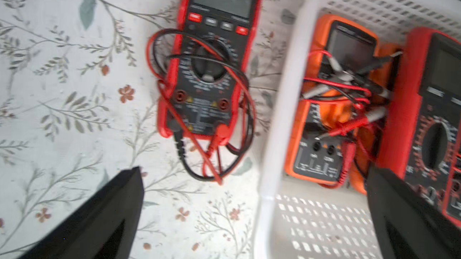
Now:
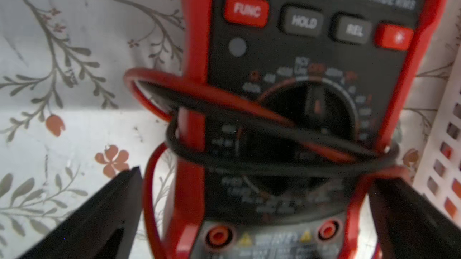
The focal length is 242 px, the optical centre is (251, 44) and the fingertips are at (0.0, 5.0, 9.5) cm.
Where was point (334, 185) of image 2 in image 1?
[224, 82]
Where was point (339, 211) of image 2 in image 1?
[228, 96]
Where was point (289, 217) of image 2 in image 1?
[207, 93]
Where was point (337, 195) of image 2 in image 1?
[226, 87]
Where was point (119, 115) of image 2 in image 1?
[135, 70]
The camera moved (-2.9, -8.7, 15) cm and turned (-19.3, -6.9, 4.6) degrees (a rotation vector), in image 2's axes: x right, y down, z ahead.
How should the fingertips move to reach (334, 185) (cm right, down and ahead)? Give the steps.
Match in image 1: (224, 82)
Lens distortion: small
With the camera's turn undone = (224, 82) rotated by (19.3, 6.9, -4.6) degrees = (253, 1)
Disparity in y = 1 - 185 = -184 px
Pixels from centre = 1 - 44 = -43 px
Depth = (focal length * move down - pixels from centre * move ahead) / disparity = (242 * (-8.7) - (-43) * 15) / (-184) = (-2105.4 - (-645)) / (-184) = -1460.4 / (-184) = 7.9 cm
Right of the camera: about 2.7 cm
Down from the camera: about 4.3 cm
Offset = (right, down, depth) - fingertips = (2.7, 4.3, 7.9) - (0.0, 5.0, 9.5) = (2.7, -0.7, -1.6) cm
Between the fingers? maybe
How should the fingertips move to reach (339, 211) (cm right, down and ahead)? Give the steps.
Match in image 1: (228, 96)
Lens distortion: small
With the camera's turn undone = (228, 96) rotated by (19.3, 6.9, -4.6) degrees = (258, 14)
Disparity in y = 14 - 211 = -197 px
Pixels from centre = 14 - 44 = -30 px
Depth = (focal length * move down - pixels from centre * move ahead) / disparity = (242 * (-8.7) - (-30) * 15) / (-197) = (-2105.4 - (-450)) / (-197) = -1655.4 / (-197) = 8.4 cm
Right of the camera: about 3.1 cm
Down from the camera: about 5.5 cm
Offset = (right, down, depth) - fingertips = (3.1, 5.5, 8.4) - (0.0, 5.0, 9.5) = (3.1, 0.5, -1.1) cm
Between the fingers? maybe
